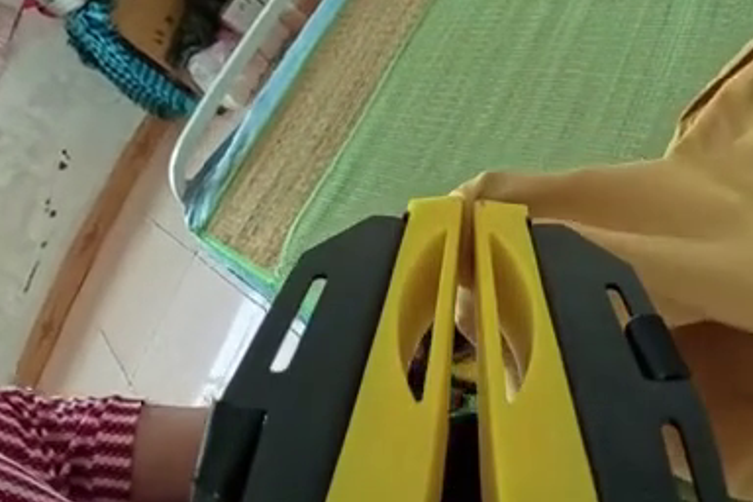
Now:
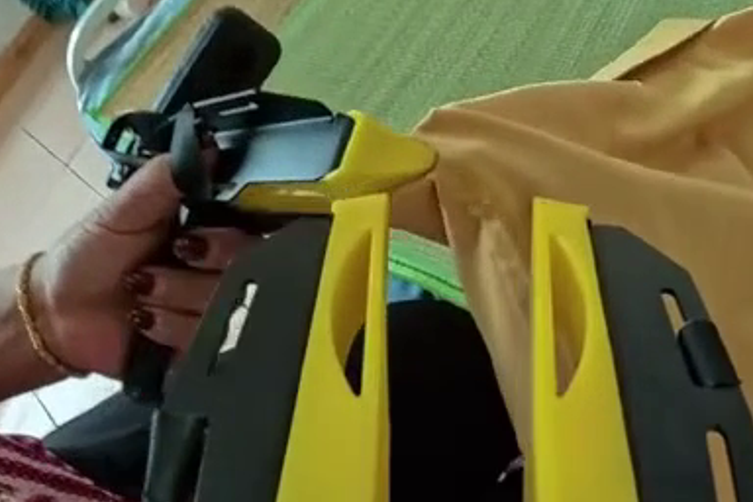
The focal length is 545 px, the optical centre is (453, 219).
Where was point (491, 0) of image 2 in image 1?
[530, 94]
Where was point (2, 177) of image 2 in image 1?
[138, 265]
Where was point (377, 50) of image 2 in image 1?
[432, 157]
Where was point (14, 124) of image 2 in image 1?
[143, 215]
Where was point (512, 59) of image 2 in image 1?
[552, 157]
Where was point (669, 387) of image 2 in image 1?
on the gripper
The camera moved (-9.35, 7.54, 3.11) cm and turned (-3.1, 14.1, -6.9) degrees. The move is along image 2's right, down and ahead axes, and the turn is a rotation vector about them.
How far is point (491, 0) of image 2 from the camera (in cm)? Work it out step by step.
Same point in image 1: (530, 94)
Lens distortion: too large to triangulate
Depth ~ 63.5 cm
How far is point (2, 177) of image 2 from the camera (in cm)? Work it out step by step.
Same point in image 1: (138, 265)
Lens distortion: too large to triangulate
Depth ~ 199.8 cm
